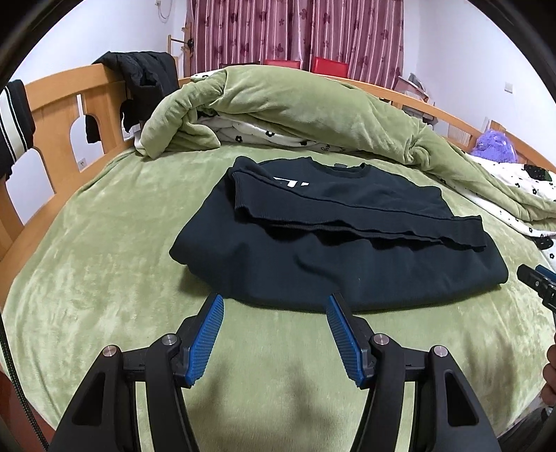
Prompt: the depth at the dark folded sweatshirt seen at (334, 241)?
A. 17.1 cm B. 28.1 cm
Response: B. 28.1 cm

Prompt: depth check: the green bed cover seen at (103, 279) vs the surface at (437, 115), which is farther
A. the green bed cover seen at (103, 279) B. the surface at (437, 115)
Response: B. the surface at (437, 115)

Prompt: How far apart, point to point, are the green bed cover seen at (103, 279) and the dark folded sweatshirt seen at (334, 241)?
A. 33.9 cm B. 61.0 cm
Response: A. 33.9 cm

